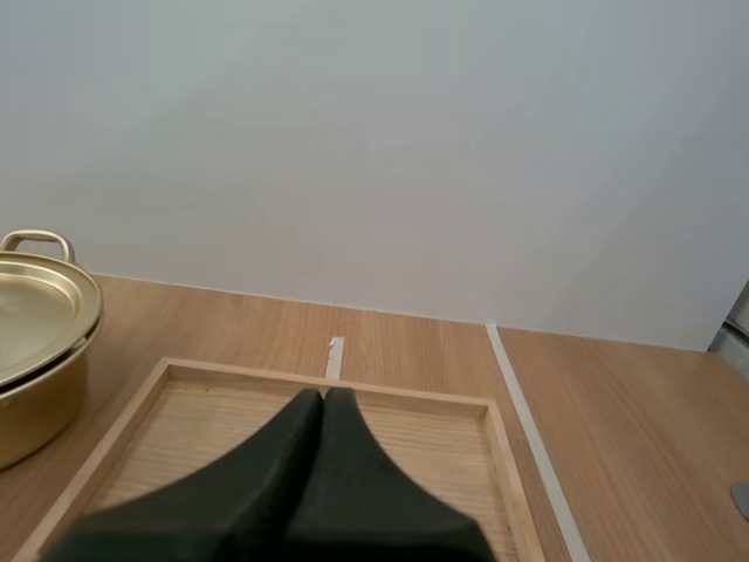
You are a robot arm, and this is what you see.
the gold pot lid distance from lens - 0.31 m
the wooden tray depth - 0.32 m
